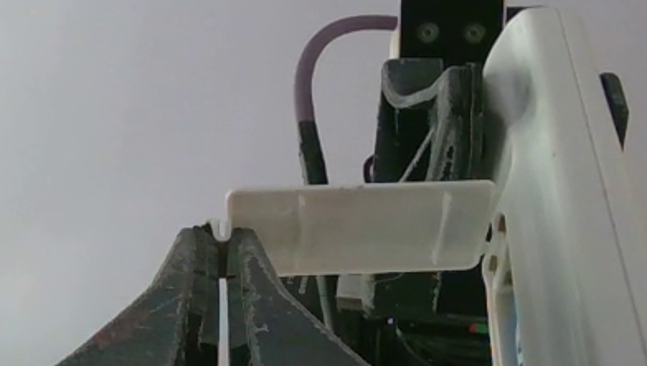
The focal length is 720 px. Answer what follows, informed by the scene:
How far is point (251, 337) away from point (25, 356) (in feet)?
2.529

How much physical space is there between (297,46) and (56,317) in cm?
39.0

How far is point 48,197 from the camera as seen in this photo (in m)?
0.707

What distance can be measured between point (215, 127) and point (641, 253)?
1.884 feet

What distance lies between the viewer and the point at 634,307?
0.113 meters

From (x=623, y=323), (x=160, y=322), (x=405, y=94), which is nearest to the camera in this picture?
(x=160, y=322)

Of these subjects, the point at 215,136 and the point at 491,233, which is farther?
the point at 215,136

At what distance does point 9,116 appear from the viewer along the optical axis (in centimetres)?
68.5

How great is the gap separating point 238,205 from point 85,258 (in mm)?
625

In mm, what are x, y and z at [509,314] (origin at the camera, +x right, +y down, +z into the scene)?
(37, 26, 151)

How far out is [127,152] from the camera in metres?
0.685

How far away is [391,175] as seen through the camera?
24.6 cm

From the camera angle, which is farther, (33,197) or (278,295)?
(33,197)

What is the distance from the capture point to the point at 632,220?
123 millimetres

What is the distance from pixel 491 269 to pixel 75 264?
0.642 meters

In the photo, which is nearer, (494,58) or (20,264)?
(494,58)

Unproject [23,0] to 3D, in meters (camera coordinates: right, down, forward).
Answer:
(-0.287, -0.175, 0.647)

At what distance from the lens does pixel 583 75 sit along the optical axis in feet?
0.482

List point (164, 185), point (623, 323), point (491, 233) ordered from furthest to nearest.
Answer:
point (164, 185) → point (491, 233) → point (623, 323)

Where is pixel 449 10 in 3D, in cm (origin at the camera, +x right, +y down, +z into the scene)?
(5.1, -7.1, 29.6)

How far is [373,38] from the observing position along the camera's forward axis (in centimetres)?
63.3

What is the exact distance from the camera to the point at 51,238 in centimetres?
72.1

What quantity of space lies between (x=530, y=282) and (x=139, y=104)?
1.915ft
